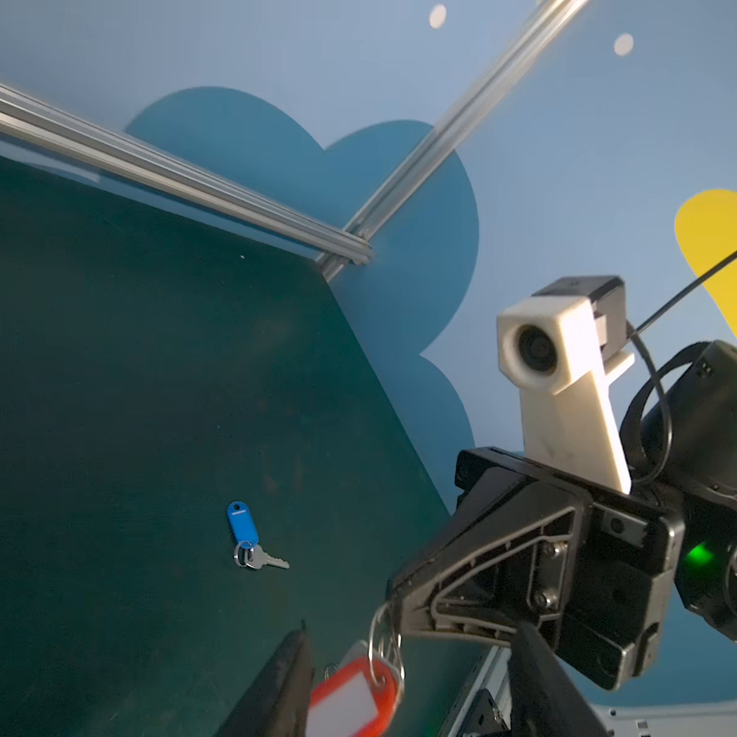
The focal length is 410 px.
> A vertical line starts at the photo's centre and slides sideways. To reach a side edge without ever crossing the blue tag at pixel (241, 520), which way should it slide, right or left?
Right
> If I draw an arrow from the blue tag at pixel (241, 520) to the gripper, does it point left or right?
Right
